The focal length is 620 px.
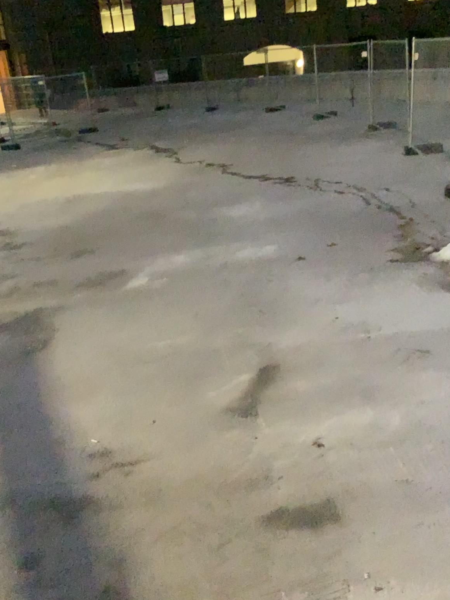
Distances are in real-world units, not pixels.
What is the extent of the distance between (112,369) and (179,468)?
4.27ft

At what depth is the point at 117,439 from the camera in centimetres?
376

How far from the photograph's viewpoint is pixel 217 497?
3.21m

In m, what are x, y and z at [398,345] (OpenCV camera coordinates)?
(1.23, 0.33, 4.44)

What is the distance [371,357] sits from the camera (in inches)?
170

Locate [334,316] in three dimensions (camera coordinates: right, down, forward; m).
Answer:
(0.86, 0.13, 4.94)

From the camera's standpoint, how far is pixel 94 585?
276cm

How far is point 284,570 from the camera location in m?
2.76

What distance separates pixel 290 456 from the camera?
3461 millimetres

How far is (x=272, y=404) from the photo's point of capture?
3.94 meters

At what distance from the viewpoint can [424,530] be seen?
290cm

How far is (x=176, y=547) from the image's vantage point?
2.93 metres

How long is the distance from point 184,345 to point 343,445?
1.65 m

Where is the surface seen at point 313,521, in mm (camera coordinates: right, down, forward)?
(425, 1064, 3006)
